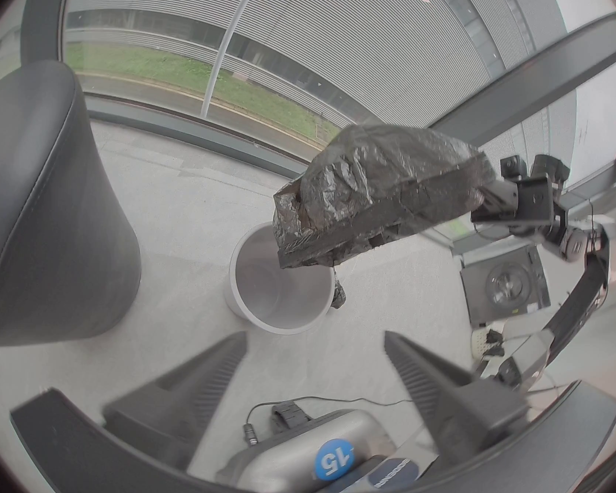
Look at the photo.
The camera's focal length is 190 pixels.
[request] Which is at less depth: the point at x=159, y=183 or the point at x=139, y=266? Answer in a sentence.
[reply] In the comparison between the point at x=159, y=183 and the point at x=139, y=266, the closer to the camera is the point at x=139, y=266.
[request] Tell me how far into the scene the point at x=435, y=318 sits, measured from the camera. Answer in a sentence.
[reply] The point at x=435, y=318 has a depth from the camera of 1125 millimeters.
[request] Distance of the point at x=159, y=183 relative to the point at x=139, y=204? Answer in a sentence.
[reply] The distance separating the point at x=139, y=204 and the point at x=159, y=183 is roughly 93 millimeters.
